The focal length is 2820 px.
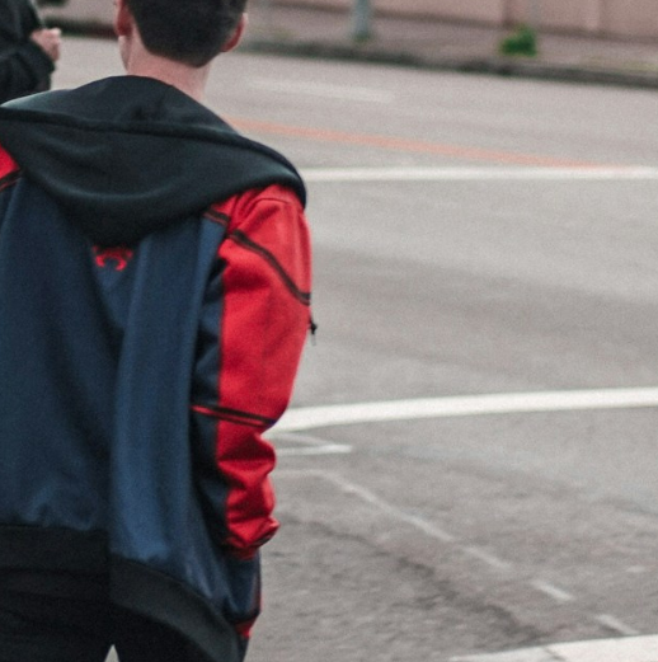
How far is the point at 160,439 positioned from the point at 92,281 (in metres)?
0.25

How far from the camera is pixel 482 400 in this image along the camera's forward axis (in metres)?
9.62

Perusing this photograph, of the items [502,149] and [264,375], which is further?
[502,149]

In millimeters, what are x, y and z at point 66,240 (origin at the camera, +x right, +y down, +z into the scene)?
(-361, -124, 3872)

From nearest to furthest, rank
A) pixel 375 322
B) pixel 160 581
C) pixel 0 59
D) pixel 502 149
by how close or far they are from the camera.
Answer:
pixel 160 581 → pixel 0 59 → pixel 375 322 → pixel 502 149

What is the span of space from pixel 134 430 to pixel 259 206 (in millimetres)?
351

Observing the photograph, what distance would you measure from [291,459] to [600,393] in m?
1.61

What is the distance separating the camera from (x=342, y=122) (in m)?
19.3

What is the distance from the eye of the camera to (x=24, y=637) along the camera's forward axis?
3890 mm

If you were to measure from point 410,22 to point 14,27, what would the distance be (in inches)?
964

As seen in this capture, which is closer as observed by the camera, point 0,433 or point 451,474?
point 0,433

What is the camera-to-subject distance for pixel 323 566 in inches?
289

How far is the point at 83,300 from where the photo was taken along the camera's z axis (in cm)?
387

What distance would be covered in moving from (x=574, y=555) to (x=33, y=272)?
3835 millimetres

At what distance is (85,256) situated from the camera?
3.87 meters

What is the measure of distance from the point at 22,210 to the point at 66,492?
0.40 metres

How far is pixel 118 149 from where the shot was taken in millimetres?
3844

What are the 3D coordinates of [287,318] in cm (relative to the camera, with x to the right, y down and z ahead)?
(-6, -2, 382)

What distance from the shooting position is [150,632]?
12.8ft

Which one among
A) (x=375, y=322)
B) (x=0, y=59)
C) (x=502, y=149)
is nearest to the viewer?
(x=0, y=59)

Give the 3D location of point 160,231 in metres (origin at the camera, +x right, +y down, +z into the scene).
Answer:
(-0.23, -0.13, 3.82)

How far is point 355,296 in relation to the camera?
11.8 meters
